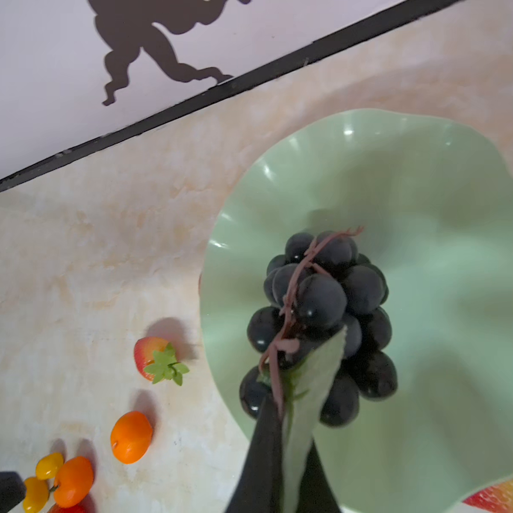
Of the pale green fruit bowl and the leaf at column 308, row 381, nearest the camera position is the leaf.
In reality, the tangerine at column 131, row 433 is 39mm wide.
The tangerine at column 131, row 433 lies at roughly 286mm from the camera.
